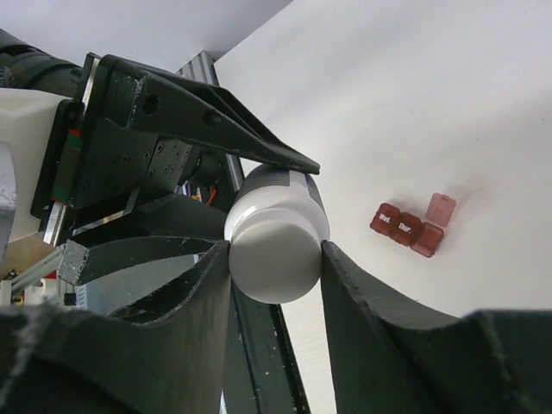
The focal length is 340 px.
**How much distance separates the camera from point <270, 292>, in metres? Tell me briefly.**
The distance between the lens and point <270, 292> is 0.137 m.

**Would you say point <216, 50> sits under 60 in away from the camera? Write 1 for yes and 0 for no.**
1

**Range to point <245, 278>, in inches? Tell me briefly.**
In camera coordinates, point <245, 278> has a depth of 3.9 in.

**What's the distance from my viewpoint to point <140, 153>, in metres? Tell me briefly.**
In this image, the depth of point <140, 153> is roughly 0.161 m.

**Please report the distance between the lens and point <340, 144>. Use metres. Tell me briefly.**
The camera sees point <340, 144> at a depth of 0.528 m.

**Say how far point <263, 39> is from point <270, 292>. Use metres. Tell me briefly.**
Point <263, 39> and point <270, 292> sit about 0.658 m from each other.

